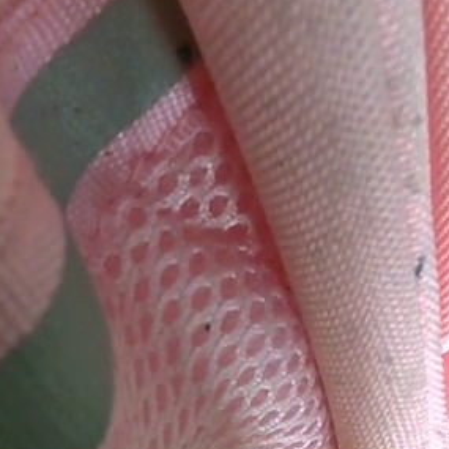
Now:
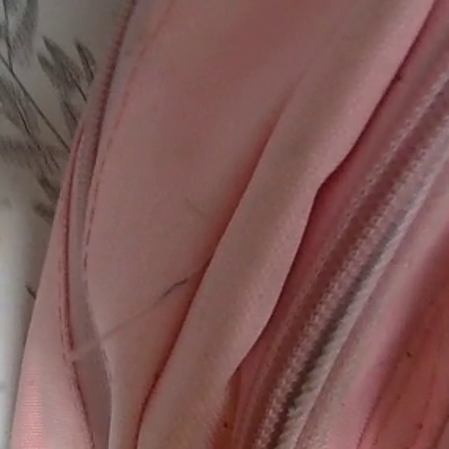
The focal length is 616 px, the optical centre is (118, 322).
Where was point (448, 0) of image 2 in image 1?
out of view
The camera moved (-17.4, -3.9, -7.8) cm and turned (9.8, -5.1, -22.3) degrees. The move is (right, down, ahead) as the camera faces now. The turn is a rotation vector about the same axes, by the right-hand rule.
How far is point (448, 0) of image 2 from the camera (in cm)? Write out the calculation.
Match in image 1: out of view, so can't triangulate
Depth by eye ~ 8.7 cm
